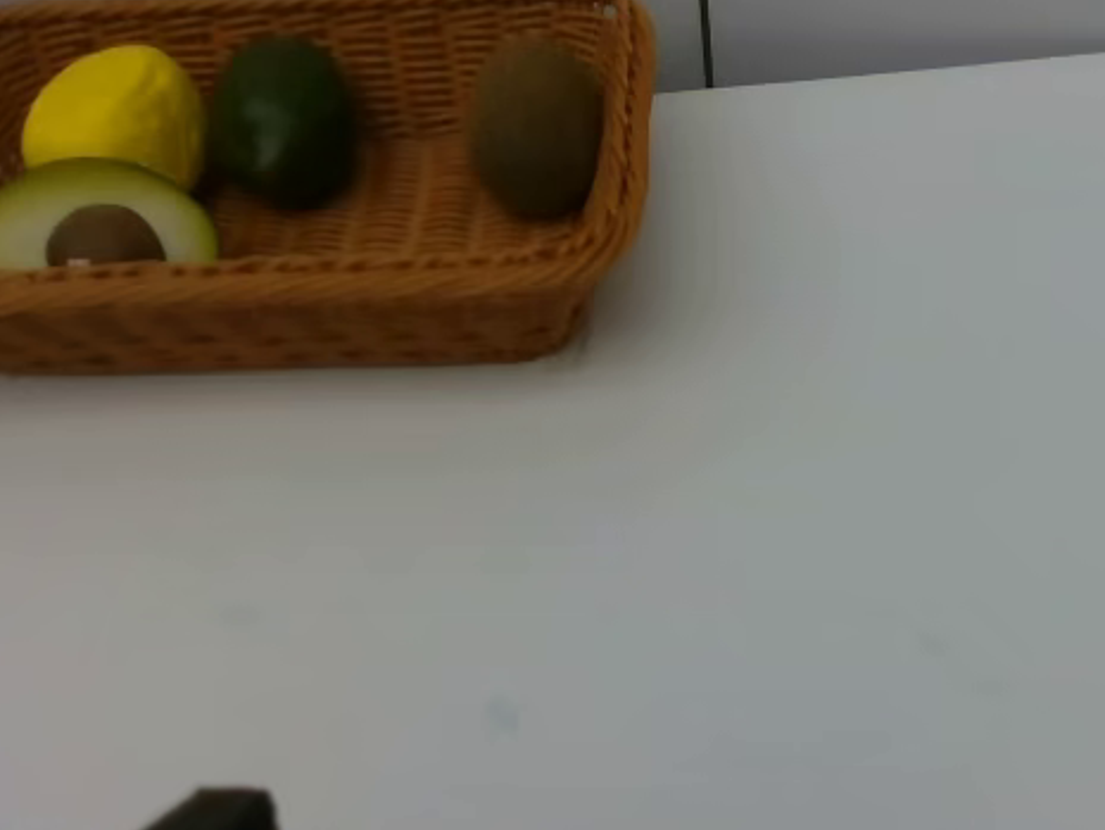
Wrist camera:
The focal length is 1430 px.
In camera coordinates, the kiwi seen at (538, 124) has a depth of 559 mm.
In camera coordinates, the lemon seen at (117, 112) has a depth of 557 mm.
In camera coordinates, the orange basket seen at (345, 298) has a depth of 484 mm.
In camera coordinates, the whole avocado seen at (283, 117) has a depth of 578 mm.
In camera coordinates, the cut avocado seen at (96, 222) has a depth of 521 mm.
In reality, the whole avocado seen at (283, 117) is 56 mm wide.
